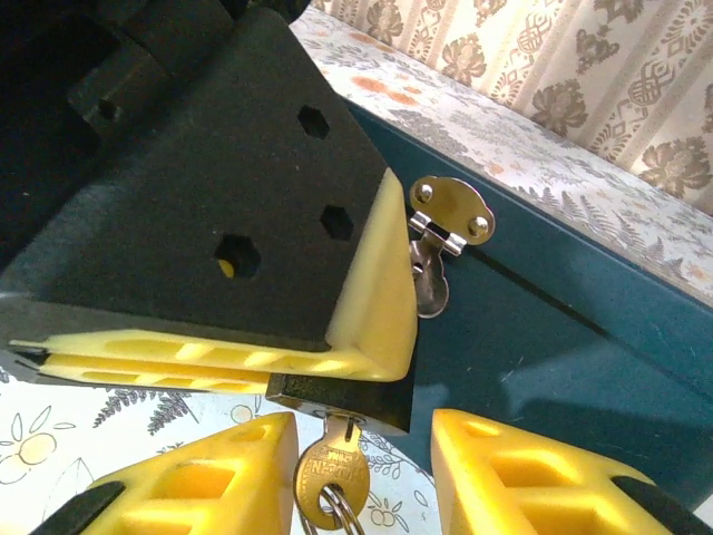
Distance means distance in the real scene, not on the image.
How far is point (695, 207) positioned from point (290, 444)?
54.4 cm

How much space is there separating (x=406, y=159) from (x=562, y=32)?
493 millimetres

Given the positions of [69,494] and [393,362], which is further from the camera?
[69,494]

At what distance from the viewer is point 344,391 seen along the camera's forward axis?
8.2cm

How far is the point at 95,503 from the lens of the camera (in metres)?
0.060

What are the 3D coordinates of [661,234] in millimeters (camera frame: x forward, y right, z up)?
(388, 272, 29)

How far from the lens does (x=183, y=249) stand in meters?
0.050

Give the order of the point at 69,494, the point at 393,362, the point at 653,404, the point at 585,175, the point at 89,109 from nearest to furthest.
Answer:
the point at 89,109
the point at 393,362
the point at 653,404
the point at 69,494
the point at 585,175

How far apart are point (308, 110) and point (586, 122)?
21.02 inches

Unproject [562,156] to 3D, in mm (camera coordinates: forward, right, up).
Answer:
(468, 219, 120)

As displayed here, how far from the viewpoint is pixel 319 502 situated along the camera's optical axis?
0.271 ft

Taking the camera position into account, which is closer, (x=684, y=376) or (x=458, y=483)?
(x=458, y=483)

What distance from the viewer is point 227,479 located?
72 millimetres

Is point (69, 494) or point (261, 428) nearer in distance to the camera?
point (261, 428)

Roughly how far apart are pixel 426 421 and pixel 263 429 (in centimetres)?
6.6

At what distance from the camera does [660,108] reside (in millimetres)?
456

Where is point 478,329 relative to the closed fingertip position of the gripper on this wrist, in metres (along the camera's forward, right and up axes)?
(0.021, 0.030, 0.019)

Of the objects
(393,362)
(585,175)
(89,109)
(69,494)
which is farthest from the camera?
(585,175)

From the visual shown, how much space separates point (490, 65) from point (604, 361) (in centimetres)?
54.0

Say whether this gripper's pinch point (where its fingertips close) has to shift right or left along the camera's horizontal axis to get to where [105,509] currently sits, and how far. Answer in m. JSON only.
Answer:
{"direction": "left", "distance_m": 0.036}

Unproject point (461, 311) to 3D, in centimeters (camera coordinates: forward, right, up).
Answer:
(11.5, 2.7, -1.2)

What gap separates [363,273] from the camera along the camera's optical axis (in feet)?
0.216

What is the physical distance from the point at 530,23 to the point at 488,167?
0.774ft

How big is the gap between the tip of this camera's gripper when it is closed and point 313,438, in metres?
0.085

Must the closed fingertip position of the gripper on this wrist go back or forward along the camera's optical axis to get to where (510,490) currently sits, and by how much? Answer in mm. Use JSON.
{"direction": "back", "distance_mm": 33}

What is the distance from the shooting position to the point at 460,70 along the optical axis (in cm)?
58.0

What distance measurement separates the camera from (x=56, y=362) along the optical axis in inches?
2.50
